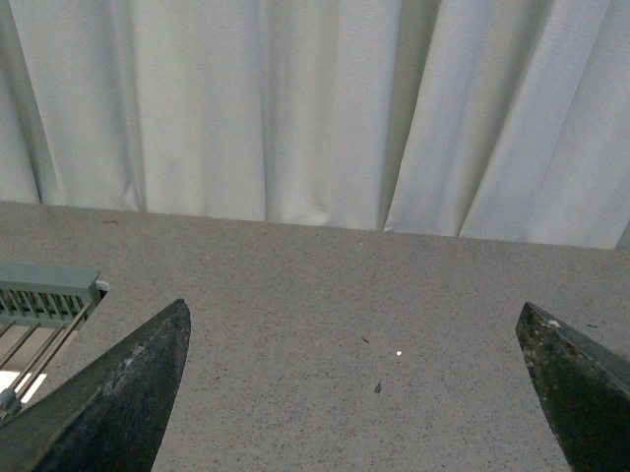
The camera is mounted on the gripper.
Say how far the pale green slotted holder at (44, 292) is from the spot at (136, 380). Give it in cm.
51.8 centimeters
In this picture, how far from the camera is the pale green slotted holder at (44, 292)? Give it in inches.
19.3 inches
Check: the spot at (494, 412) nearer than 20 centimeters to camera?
no
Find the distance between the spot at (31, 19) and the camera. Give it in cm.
50.8 centimeters
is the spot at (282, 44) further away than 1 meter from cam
no
